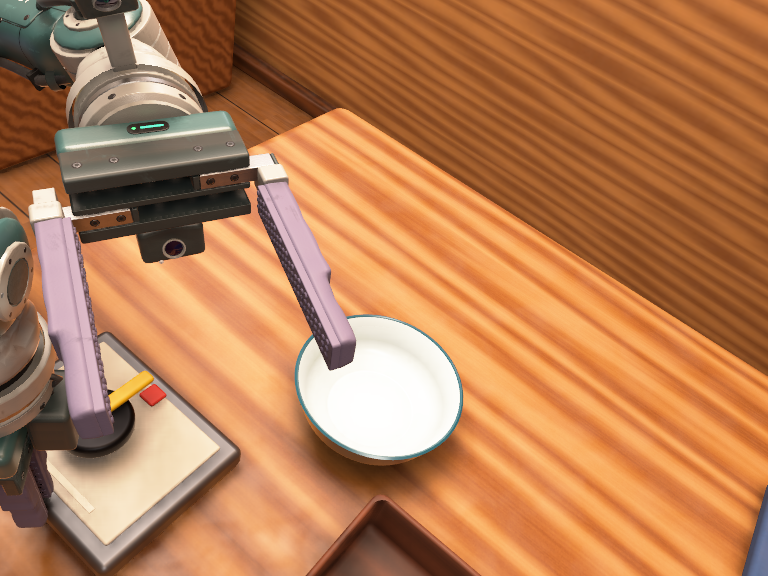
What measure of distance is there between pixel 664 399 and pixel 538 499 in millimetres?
214

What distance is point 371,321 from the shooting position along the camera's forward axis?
0.591 meters

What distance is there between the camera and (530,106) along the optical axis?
1.737 meters

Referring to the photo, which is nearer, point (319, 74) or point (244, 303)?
point (244, 303)

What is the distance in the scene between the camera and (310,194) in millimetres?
770

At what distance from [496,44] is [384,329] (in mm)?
1353

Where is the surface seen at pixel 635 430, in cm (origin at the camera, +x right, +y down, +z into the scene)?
(25.6, 14.5, 63.4)

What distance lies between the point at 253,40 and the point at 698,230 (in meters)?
1.618

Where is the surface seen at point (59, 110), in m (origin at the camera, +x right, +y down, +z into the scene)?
(-0.883, -0.483, 1.694)

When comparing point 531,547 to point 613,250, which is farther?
point 613,250

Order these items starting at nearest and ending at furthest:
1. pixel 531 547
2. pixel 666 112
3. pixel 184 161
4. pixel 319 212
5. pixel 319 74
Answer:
pixel 184 161 → pixel 531 547 → pixel 319 212 → pixel 666 112 → pixel 319 74

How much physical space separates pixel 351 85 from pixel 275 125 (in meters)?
0.290

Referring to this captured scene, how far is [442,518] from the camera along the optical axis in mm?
522

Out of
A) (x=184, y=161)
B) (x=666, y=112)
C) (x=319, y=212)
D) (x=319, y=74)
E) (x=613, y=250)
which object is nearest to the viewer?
(x=184, y=161)

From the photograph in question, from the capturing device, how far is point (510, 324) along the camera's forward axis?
2.283ft

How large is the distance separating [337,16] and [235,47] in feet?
1.655

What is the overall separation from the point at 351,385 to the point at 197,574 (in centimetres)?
20.5

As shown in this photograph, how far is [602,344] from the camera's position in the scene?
2.322 ft

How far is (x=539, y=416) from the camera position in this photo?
0.618 metres

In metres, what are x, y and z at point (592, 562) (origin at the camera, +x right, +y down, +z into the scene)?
(0.176, 0.232, 0.526)

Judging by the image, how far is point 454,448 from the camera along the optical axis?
57.0cm

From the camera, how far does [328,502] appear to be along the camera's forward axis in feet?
1.668

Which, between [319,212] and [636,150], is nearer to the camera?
[319,212]
